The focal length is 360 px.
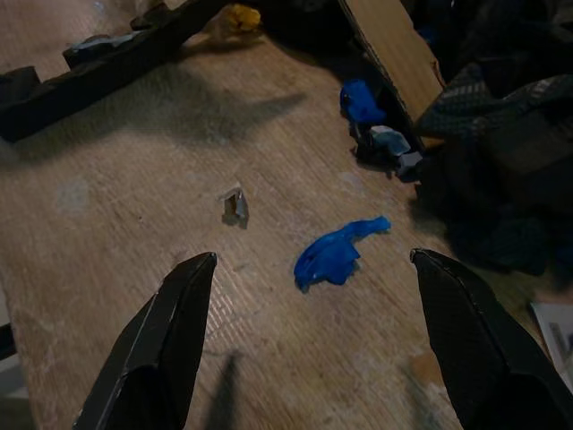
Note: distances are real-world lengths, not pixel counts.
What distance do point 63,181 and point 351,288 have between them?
6.28 inches

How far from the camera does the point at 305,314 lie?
6.10 inches

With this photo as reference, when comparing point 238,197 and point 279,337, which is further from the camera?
point 238,197

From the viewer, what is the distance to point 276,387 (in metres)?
0.14

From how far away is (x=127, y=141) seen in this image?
0.21 metres

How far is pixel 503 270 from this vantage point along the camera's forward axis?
176mm

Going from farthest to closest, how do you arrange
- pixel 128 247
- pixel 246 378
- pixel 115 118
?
pixel 115 118 → pixel 128 247 → pixel 246 378

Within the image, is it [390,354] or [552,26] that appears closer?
[390,354]

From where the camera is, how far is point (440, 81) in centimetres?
20.8

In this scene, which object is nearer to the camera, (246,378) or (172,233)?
(246,378)

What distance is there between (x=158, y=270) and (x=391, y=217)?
0.390 feet

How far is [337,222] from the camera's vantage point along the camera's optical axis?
0.19 metres

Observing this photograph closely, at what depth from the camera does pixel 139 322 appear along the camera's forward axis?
0.242 feet

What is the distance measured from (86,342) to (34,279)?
1.63 inches

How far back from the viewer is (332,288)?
16.3cm

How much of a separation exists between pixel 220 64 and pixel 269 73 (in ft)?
0.12

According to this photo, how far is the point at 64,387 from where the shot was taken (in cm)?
13.2

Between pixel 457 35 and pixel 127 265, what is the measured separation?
8.80 inches

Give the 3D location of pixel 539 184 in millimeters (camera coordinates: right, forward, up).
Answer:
(92, 131, 9)

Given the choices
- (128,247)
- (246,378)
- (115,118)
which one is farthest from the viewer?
(115,118)

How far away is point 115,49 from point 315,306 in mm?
202

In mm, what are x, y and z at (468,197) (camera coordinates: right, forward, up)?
(85, 168, 5)

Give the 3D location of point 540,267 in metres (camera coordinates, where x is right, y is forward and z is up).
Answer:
(0.116, 0.165, -0.027)
